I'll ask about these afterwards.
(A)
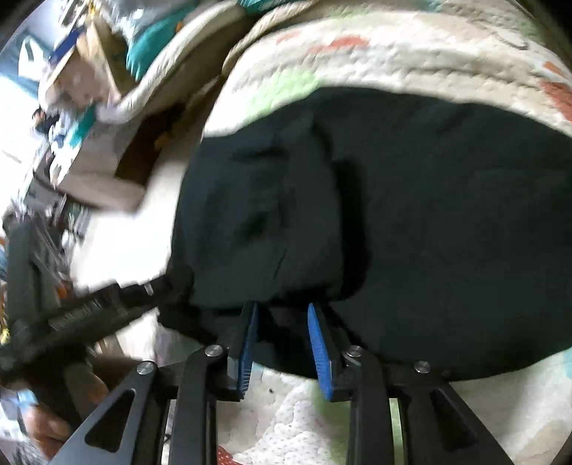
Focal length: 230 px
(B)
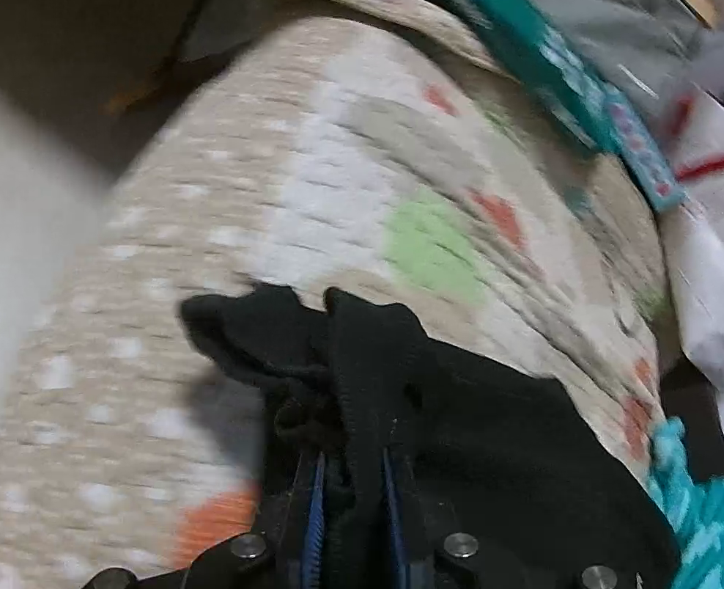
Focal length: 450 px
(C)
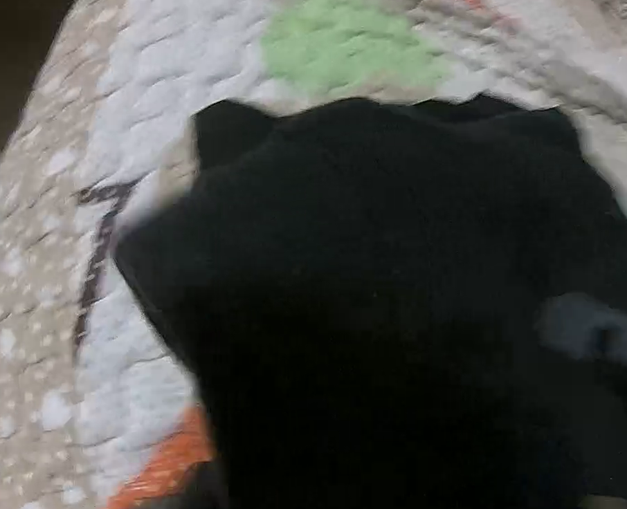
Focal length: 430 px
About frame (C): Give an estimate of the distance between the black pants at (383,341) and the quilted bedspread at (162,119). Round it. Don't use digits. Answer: five inches
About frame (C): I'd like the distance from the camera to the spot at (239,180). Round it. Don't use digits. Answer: five inches
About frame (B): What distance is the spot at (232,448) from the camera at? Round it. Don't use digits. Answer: seven inches
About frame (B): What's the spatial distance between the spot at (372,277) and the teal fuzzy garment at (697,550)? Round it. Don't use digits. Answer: twenty inches
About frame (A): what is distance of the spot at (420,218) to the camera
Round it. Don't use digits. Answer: five inches
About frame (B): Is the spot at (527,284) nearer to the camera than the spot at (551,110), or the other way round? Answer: the spot at (527,284)
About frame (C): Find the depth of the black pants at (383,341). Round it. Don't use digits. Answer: four inches
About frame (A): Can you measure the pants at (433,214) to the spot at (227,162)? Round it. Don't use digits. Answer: six inches
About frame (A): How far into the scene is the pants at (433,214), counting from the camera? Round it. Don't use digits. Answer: five inches
